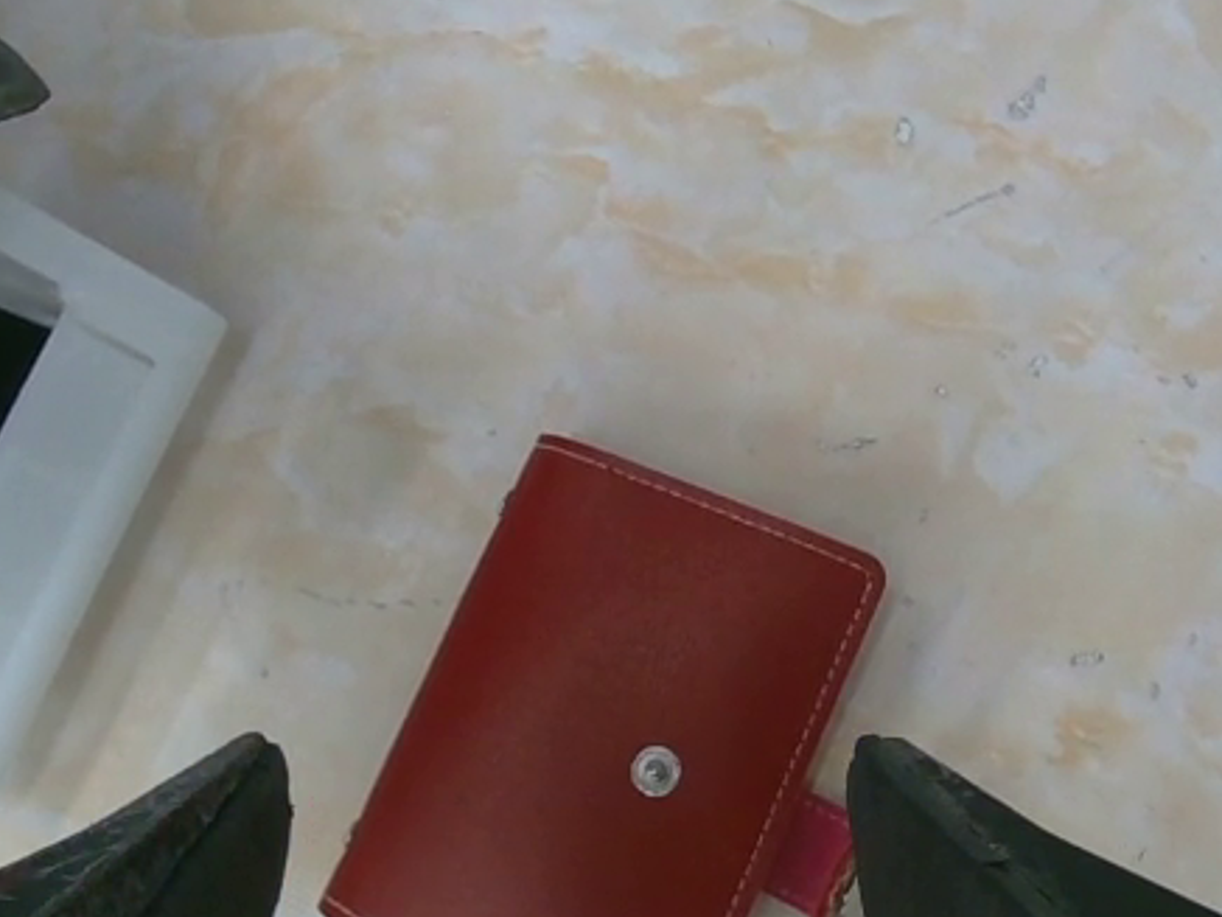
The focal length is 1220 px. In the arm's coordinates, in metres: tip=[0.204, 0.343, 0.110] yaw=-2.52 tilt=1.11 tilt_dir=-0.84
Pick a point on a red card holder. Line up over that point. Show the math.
Red card holder: pixel (592, 809)
Spot straight below the gripper: (669, 798)
Offset right in the picture ≈ -0.015 m
Offset up in the picture ≈ -0.002 m
Picture right, in the arm's axes = (cos(yaw), sin(yaw)) = (cos(-2.52), sin(-2.52)) = (-0.813, -0.582)
Picture up, in the arm's axes = (-sin(yaw), cos(yaw)) = (0.582, -0.813)
Move = offset right × picture right + offset up × picture up = -0.015 × (-0.813, -0.582) + (-0.002) × (0.582, -0.813) = (0.011, 0.010) m
Target = tip + move = (0.204, 0.343) + (0.011, 0.010) = (0.215, 0.353) m
Length of the move = √(0.011² + 0.010²) = 0.015 m
Lined up before moving (within 0.02 m)? 0.015 < 0.02, so yes
